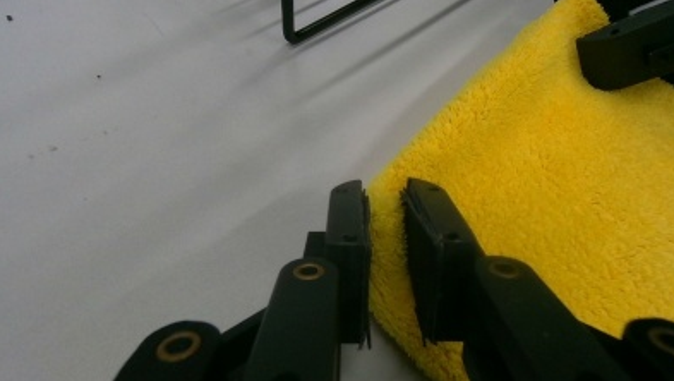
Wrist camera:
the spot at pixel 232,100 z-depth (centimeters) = 13.5
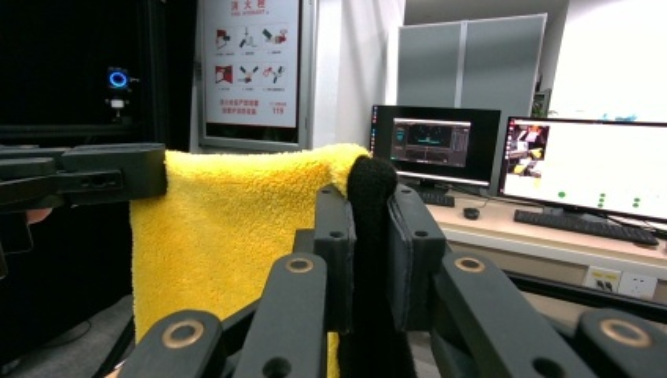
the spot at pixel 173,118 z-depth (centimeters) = 156.1
